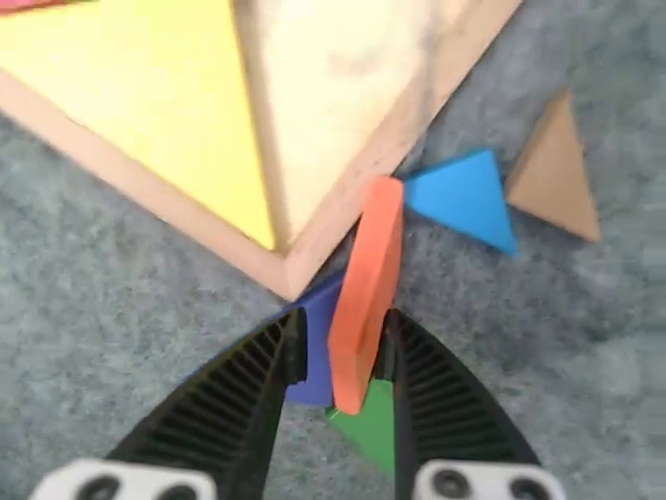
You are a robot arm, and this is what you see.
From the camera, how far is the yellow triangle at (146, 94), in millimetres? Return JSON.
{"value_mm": 123}
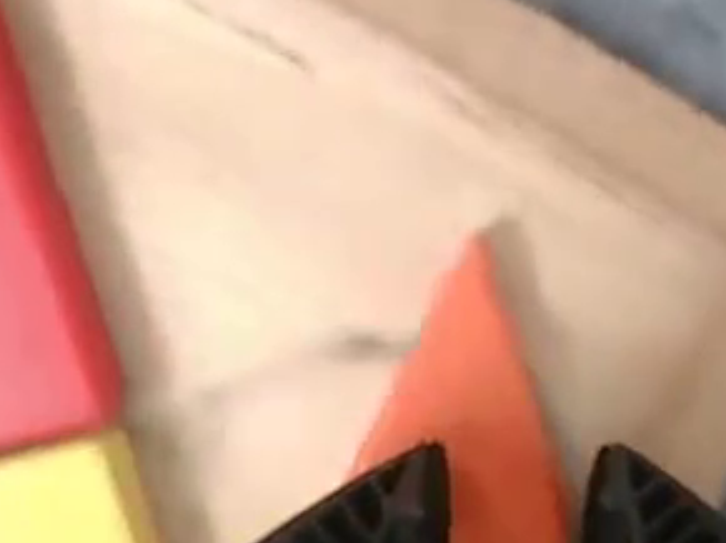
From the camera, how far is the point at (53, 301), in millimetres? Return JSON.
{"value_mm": 123}
